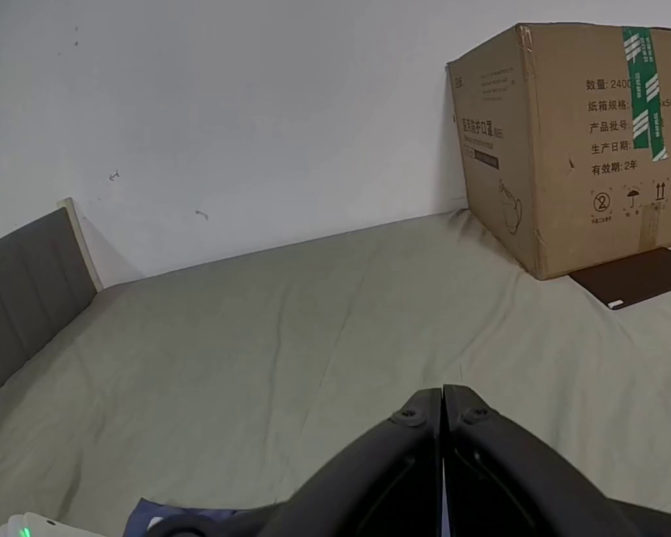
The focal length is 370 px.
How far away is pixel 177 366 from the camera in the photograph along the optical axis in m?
0.708

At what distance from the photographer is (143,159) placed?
47.53 inches

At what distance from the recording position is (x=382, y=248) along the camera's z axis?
101.7 centimetres

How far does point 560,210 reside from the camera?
1.926 ft

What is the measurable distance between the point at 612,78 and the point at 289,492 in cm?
81.9

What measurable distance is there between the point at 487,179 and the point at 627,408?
68.9cm

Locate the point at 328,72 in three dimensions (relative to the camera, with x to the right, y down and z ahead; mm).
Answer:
(-51, -601, 1061)

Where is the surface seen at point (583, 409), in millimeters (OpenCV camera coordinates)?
(280, 180, 354)

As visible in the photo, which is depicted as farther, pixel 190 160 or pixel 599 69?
pixel 190 160

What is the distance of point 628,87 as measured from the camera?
471 millimetres

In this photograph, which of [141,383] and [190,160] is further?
[190,160]

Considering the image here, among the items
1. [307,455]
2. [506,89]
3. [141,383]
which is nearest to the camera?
[307,455]

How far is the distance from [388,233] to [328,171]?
0.288 meters

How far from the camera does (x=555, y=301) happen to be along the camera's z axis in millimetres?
563

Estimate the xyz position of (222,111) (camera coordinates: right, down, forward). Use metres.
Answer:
(-0.395, -0.487, 1.131)

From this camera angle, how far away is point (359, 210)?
122.6 cm

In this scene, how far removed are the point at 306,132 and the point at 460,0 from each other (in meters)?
0.657

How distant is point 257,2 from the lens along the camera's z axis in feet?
3.231

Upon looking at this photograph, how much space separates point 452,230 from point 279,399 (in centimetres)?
69.4

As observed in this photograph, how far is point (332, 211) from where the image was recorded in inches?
48.44

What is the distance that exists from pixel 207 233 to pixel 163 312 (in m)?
0.397

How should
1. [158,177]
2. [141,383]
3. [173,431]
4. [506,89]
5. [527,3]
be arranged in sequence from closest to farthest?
1. [173,431]
2. [506,89]
3. [141,383]
4. [527,3]
5. [158,177]
